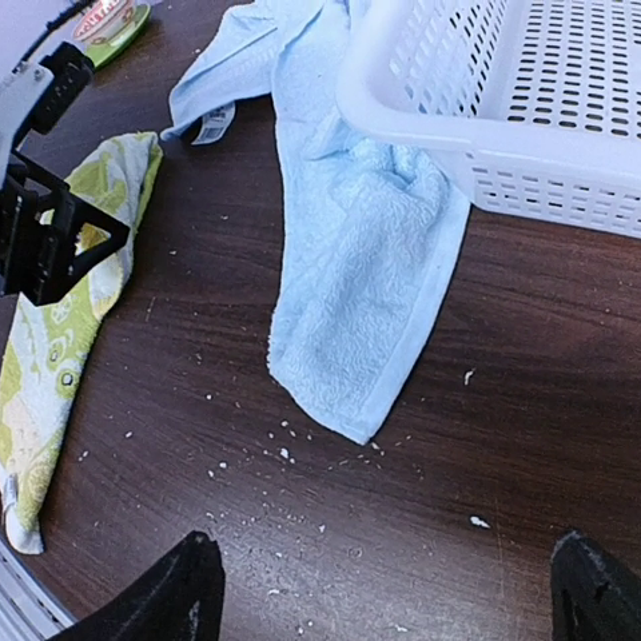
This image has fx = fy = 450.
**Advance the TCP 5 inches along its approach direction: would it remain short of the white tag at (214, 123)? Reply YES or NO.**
YES

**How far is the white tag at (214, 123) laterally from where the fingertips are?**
Left 5.5 inches

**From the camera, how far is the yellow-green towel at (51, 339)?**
Approx. 12.1 inches

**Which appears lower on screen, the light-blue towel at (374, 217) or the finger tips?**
The finger tips

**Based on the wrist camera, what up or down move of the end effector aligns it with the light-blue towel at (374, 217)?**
Up 1.8 inches

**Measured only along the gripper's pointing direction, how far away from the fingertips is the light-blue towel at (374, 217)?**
Approx. 5.8 inches

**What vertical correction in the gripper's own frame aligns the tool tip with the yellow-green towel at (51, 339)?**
Down 2.1 inches

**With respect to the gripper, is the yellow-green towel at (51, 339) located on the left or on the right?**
Left

